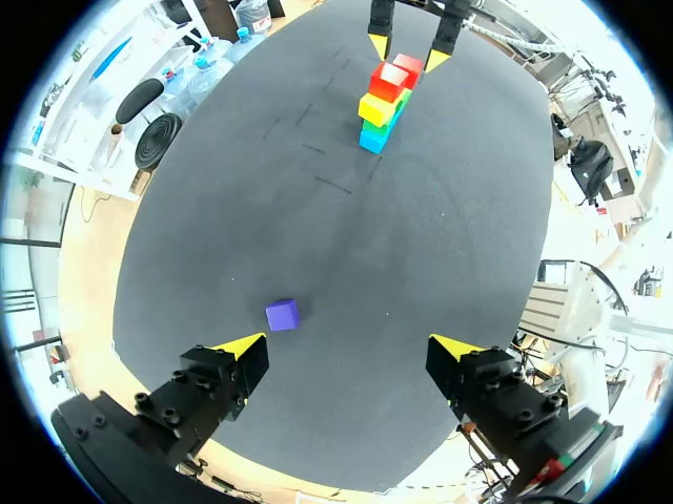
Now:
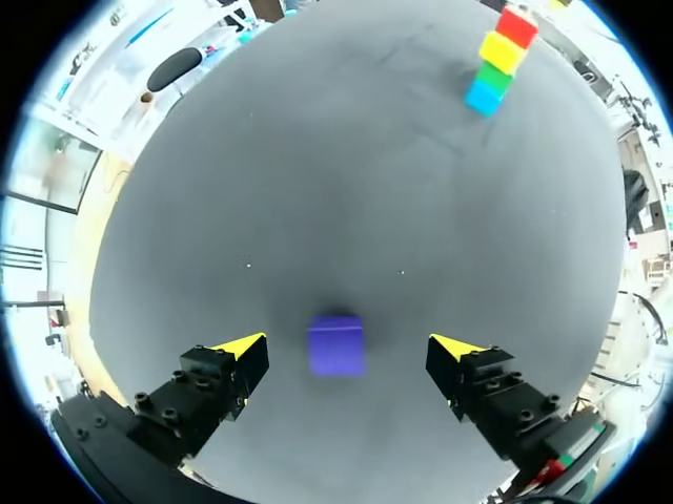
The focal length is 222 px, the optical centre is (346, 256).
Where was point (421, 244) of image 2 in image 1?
[321, 256]
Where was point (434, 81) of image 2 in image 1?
[336, 132]
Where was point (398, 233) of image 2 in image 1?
[307, 252]
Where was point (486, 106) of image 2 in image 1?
[372, 147]
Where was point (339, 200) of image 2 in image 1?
[273, 237]
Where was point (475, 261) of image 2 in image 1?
[358, 262]
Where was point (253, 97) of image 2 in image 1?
[215, 165]
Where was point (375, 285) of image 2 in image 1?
[298, 281]
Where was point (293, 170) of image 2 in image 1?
[247, 221]
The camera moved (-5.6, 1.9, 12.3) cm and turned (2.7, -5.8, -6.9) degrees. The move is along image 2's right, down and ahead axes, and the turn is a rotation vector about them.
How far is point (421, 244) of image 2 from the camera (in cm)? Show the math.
Same point in image 1: (321, 256)
Lens distortion: small
Without the rotation = (321, 256) rotated by (-2.7, 5.8, 6.9) degrees = (343, 265)
Disparity in x = 343 - 421 = -78 px
Pixels from centre = 343 - 346 = -3 px
Depth = (focal length * move right - pixels from centre * move ahead) / disparity = (222 * (-5.6) - (-3) * 12.3) / (-78) = (-1243.2 - (-36.9)) / (-78) = -1206.3 / (-78) = 15.5 cm
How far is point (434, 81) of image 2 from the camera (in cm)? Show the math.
Same point in image 1: (336, 132)
Lens distortion: too large to triangulate
Estimated depth ≈ 15.9 cm
